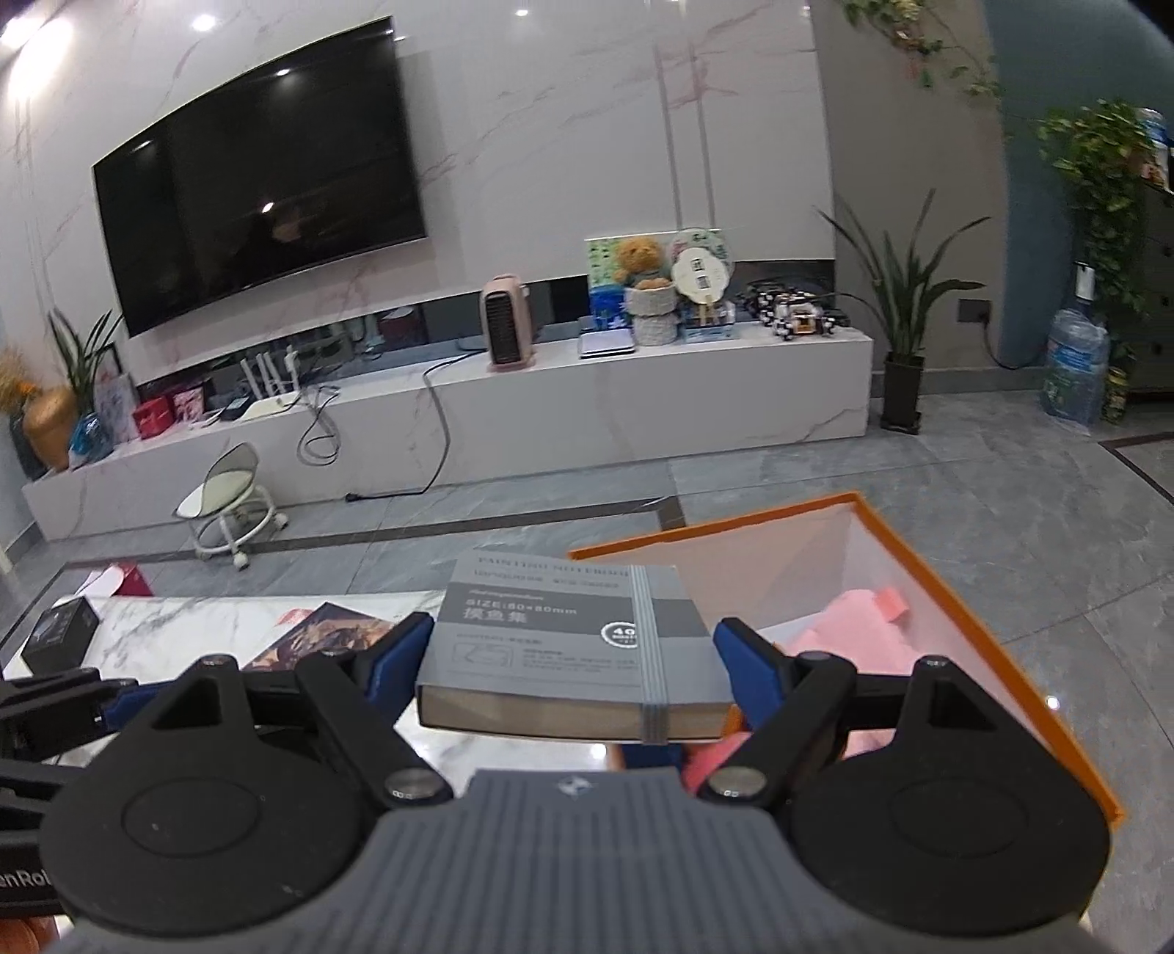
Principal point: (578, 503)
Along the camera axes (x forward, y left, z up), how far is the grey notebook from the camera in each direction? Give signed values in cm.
(13.2, 0.3, -3.7)
